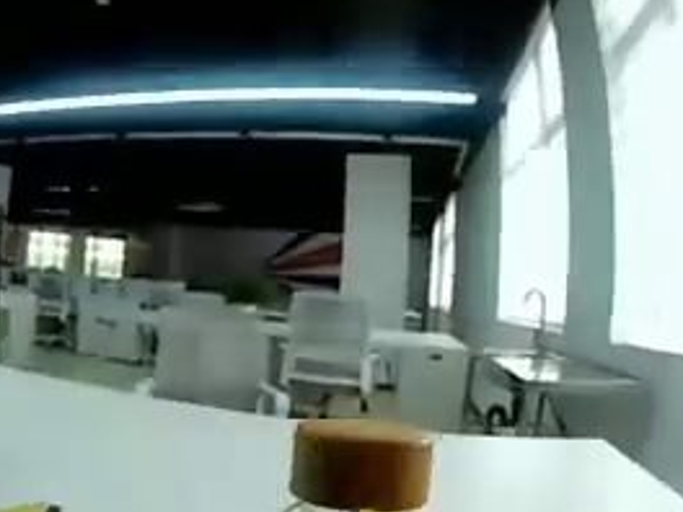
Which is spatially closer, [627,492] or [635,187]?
[627,492]

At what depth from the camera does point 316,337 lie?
3088mm

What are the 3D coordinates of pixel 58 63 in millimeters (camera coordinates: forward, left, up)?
(3601, 2107, 1504)

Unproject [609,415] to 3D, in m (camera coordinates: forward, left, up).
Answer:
(1.875, -1.057, -0.593)

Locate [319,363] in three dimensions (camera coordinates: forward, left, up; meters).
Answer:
(3.040, 0.112, -0.600)

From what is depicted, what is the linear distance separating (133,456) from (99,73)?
393.4 centimetres

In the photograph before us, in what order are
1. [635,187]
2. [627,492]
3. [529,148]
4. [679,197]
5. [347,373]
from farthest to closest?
1. [529,148]
2. [347,373]
3. [635,187]
4. [679,197]
5. [627,492]

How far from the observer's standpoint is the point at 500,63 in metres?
3.919

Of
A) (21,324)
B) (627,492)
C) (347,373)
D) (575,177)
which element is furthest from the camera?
(21,324)

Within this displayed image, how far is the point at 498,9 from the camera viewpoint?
3231mm

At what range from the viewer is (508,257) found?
12.193 feet

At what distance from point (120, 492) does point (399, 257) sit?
4.665m

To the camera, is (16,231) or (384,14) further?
(16,231)

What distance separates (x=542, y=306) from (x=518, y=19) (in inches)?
74.08

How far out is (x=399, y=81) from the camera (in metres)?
4.135

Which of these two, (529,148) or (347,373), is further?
(529,148)

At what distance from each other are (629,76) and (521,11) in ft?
5.363

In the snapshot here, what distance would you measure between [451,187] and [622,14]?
3656 mm

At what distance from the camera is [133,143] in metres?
5.066

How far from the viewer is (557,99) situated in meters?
2.913

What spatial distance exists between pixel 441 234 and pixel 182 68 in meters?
2.926

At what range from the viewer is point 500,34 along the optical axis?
353.7 cm

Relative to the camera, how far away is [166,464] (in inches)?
27.42
